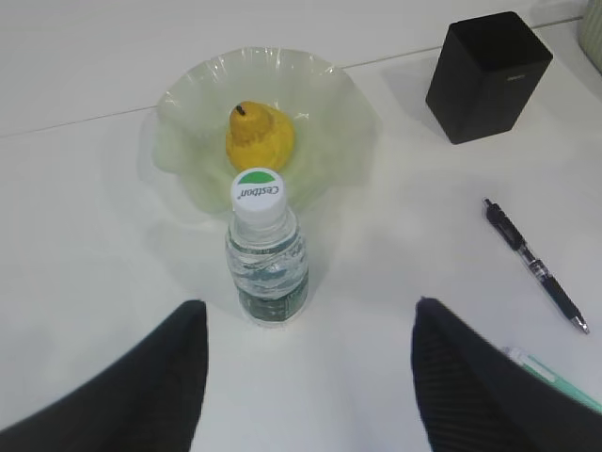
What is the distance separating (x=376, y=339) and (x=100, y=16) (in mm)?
546

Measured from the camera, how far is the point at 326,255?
1.437 ft

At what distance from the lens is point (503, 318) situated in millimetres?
405

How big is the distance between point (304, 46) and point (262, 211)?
0.39 metres

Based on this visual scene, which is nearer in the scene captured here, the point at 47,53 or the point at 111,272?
the point at 111,272

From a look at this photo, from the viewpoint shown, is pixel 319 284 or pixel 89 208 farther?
pixel 89 208

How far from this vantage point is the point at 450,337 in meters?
0.10

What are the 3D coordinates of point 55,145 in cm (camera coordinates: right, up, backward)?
(-26.8, 7.0, -50.9)

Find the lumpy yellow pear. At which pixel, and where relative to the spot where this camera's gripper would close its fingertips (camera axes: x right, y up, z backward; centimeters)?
(259, 139), offset (-4.2, 9.7, -31.1)

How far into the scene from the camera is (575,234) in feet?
1.47

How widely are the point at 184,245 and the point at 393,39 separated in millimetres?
375

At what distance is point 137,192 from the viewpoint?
476 millimetres

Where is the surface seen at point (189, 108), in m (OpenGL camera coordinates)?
(-0.117, 0.105, -0.483)

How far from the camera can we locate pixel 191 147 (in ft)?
1.57

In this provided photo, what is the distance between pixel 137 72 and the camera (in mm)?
567

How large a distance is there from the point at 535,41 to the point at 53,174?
0.50 metres

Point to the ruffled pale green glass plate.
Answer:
(340, 121)

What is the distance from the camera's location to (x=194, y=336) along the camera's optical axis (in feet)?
0.34

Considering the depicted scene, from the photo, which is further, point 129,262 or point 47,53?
point 47,53

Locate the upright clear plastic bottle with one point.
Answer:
[266, 254]
